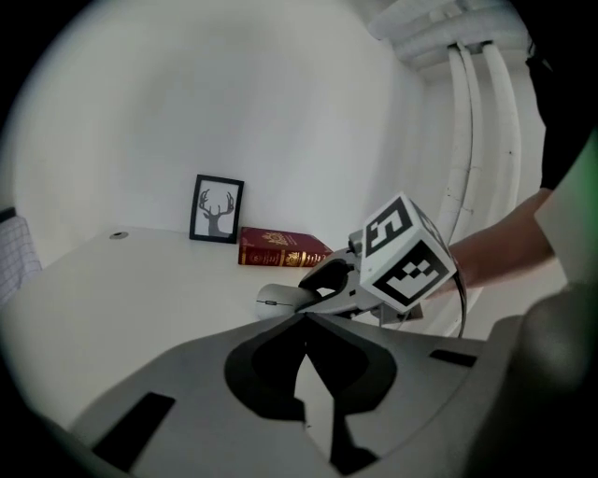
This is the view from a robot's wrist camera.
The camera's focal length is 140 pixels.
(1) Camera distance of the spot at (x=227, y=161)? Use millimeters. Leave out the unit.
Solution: 378
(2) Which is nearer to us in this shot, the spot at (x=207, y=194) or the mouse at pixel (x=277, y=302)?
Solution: mouse at pixel (x=277, y=302)
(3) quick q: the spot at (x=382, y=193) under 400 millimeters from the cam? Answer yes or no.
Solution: no
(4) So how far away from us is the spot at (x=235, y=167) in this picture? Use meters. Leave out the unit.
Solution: 0.394
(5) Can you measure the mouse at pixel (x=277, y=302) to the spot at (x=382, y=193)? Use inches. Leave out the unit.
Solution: 26.4
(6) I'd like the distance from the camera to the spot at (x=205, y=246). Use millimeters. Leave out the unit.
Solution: 360
